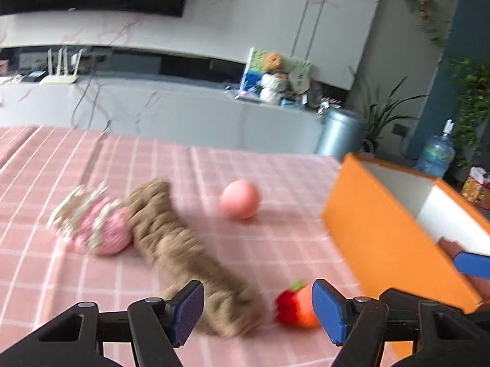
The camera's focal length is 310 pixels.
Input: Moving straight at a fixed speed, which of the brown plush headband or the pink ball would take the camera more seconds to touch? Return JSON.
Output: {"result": "the pink ball"}
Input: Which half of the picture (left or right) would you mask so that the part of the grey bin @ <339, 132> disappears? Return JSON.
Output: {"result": "right"}
